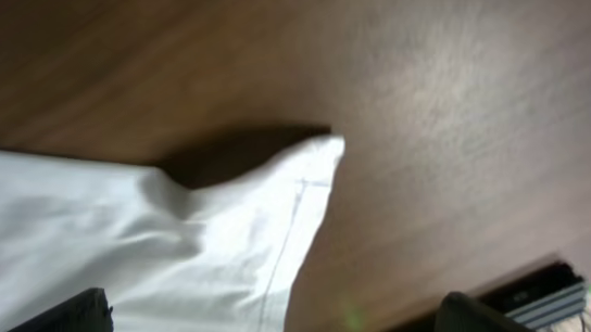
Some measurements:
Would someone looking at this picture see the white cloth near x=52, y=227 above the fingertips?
Yes.
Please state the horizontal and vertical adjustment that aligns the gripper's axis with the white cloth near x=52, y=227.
13.1 cm to the left, 4.1 cm down.
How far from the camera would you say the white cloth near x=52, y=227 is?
20.7 cm.
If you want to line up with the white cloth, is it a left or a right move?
Left.
